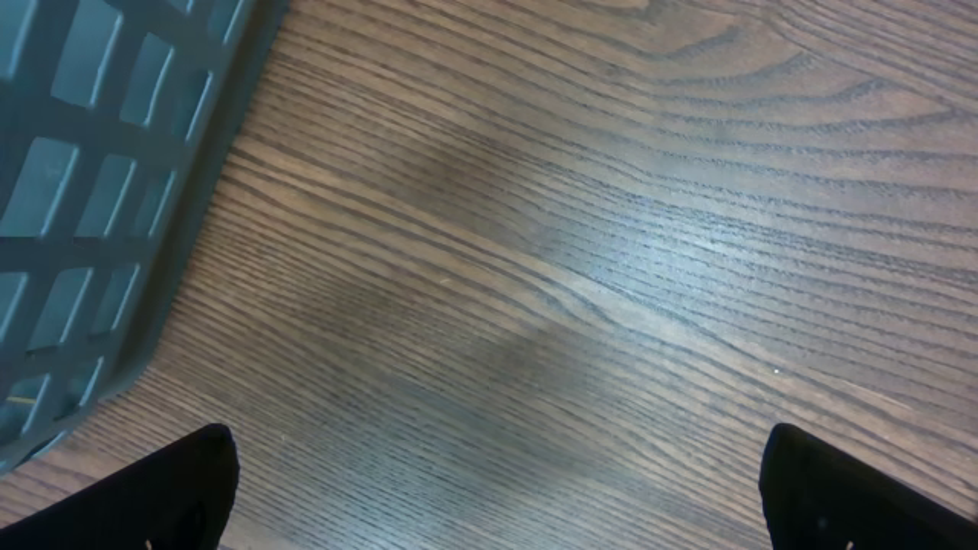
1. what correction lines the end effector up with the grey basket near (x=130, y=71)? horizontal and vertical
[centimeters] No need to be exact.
left by 10 centimeters and up by 6 centimeters
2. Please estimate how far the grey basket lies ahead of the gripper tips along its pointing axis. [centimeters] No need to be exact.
approximately 8 centimeters
